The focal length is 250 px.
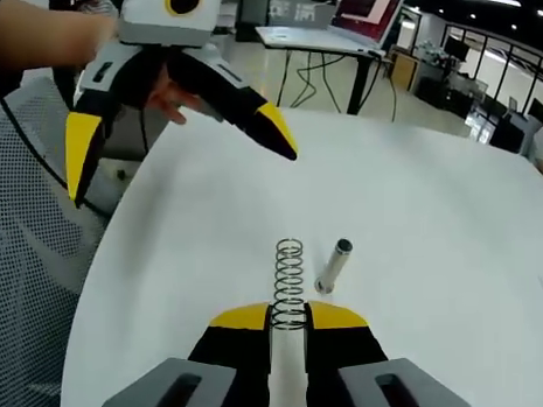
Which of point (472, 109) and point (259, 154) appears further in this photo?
point (472, 109)

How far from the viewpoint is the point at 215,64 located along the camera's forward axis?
17.9 cm

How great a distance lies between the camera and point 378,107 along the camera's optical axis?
305.0 cm

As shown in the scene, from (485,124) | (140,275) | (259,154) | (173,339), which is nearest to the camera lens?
(173,339)

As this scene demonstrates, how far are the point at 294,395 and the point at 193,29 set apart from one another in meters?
0.275

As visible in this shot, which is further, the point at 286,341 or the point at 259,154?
the point at 259,154

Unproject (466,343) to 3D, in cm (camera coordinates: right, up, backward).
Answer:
(18.1, -13.5, -14.9)

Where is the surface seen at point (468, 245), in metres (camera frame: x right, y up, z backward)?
(0.254, -0.057, -0.242)

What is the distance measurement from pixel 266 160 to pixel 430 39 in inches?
252.34

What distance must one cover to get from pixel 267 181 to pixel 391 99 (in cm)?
417.5

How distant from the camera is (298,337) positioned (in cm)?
16.5

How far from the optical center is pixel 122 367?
126mm

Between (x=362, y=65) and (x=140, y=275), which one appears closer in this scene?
(x=140, y=275)

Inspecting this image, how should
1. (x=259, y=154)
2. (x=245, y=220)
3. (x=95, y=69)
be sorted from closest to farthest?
(x=95, y=69) < (x=245, y=220) < (x=259, y=154)

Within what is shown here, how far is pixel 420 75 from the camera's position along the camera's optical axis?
12.420ft

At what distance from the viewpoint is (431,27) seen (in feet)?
12.386

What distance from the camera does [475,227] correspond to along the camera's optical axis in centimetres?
26.8

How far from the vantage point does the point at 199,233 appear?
23.0 cm

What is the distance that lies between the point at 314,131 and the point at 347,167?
11.4 cm

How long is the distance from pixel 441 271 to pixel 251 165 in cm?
26.7

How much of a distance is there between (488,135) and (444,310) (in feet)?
17.132

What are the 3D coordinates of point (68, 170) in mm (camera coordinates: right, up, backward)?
(-97, 15, -88)

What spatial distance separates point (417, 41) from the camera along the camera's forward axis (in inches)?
159.28
